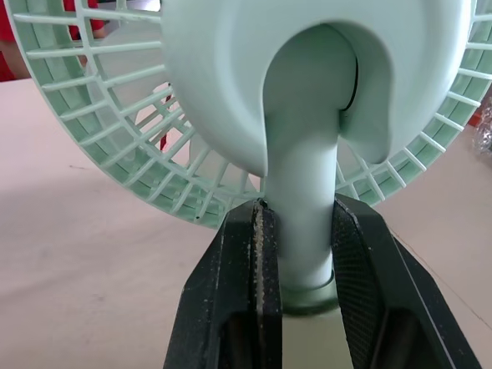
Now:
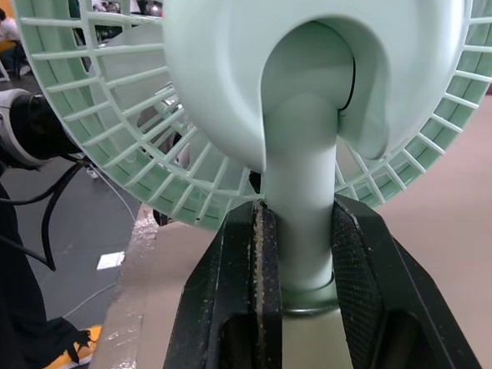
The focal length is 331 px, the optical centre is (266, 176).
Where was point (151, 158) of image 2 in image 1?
moved
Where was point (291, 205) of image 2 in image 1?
moved
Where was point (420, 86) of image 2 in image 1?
moved
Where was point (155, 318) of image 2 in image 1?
out of view
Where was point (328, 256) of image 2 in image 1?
moved
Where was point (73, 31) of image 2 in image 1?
moved
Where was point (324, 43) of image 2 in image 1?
moved
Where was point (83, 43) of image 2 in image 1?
moved
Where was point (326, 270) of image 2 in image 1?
moved
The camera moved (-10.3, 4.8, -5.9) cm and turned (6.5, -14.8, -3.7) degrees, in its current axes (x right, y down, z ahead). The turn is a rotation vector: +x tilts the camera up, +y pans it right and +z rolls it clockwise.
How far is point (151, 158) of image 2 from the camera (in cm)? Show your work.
Same point in image 1: it moved, so can't triangulate
Depth ≈ 10.3 cm
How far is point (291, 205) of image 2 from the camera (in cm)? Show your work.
Same point in image 1: it moved, so can't triangulate
Depth ≈ 8.3 cm
